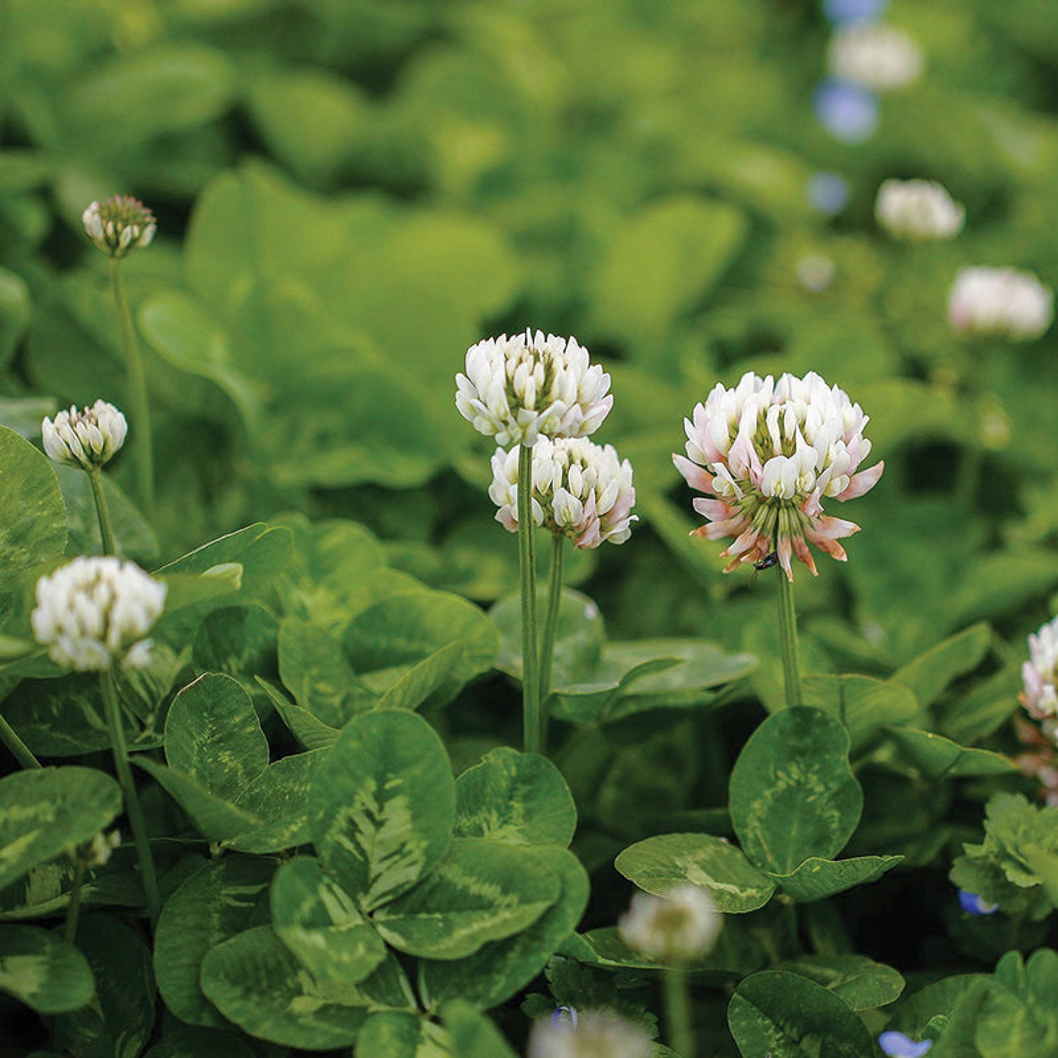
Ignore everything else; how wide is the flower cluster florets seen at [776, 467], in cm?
Approximately 2.2 cm
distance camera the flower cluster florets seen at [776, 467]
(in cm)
Approximately 19.5 cm
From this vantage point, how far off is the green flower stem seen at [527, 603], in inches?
Approximately 8.0 in
